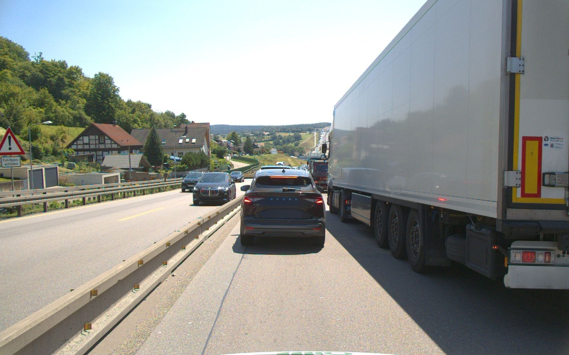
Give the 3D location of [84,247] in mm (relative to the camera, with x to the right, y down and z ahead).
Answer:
(-4327, 1474, 10137)

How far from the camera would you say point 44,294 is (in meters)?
6.25

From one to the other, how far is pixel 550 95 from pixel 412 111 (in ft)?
11.8

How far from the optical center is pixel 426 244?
7477mm

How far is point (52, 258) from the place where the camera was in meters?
8.92

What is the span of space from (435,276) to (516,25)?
3768mm

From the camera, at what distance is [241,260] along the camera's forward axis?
8910 mm

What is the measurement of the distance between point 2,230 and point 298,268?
9.84 metres

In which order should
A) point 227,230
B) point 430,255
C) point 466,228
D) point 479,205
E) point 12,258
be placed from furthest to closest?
point 227,230
point 12,258
point 430,255
point 466,228
point 479,205

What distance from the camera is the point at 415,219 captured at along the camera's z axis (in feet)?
26.6

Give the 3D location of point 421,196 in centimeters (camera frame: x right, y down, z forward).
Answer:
(201, 32, 730)

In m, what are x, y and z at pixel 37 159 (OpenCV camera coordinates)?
(-38.25, -2.23, 72.77)

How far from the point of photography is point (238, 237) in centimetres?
1146

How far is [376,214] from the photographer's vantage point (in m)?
10.5

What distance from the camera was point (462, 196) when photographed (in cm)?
572

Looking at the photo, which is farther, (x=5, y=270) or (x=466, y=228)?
(x=5, y=270)

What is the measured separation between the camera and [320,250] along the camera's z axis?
952 centimetres

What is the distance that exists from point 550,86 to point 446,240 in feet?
9.74

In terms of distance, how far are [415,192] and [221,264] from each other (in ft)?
11.2

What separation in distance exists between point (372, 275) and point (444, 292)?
128cm

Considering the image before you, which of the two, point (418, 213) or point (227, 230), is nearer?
point (418, 213)

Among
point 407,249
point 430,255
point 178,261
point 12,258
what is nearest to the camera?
point 430,255

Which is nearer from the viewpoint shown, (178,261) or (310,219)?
(178,261)
